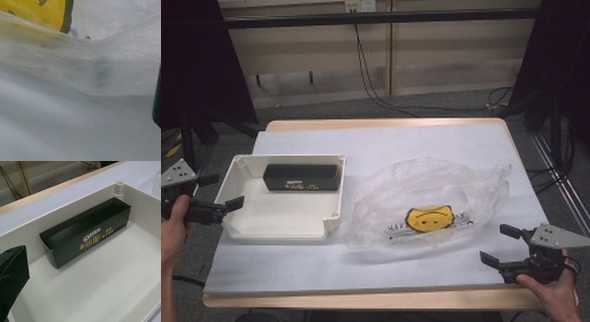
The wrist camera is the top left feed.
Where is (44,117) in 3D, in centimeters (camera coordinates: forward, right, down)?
(18.5, -2.3, 2.3)

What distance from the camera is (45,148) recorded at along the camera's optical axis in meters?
0.171

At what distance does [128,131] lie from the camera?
18.6 cm

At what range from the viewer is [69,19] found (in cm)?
20.6

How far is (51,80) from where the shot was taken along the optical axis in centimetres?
20.6

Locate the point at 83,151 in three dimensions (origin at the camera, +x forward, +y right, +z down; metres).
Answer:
(0.173, 0.001, 0.040)

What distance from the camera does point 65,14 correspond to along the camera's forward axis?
7.95 inches

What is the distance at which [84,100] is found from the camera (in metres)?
0.198

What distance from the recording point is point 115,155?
174 millimetres

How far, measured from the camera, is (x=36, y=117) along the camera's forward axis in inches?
7.27

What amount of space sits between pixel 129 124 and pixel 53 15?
8.6cm

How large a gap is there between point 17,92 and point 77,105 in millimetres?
41

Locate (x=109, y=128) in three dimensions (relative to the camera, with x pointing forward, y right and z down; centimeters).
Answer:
(18.6, 1.6, 2.8)

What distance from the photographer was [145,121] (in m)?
0.192
